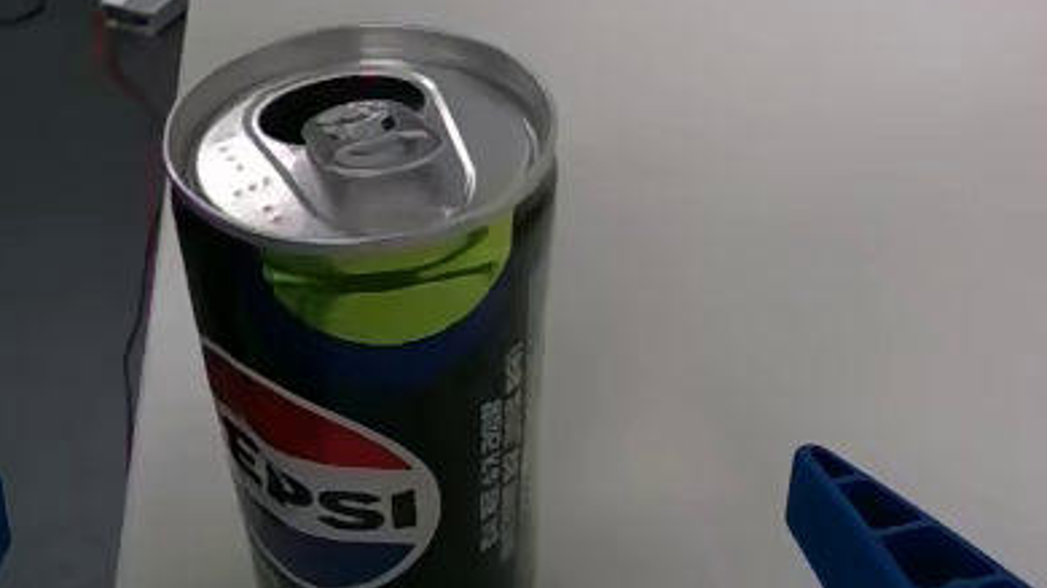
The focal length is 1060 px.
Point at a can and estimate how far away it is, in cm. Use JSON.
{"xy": [358, 369], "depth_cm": 13.1}
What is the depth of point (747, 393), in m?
0.232
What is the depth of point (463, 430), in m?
0.142
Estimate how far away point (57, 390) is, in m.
1.281
